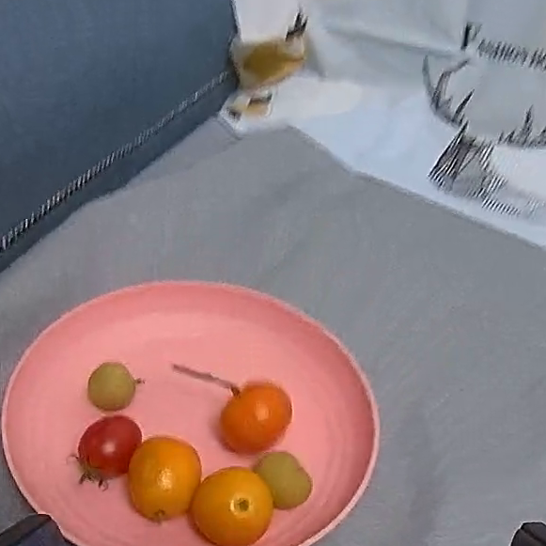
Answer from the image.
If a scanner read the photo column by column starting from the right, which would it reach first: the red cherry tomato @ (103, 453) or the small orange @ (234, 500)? the small orange
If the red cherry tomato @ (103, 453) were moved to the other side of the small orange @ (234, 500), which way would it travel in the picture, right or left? right
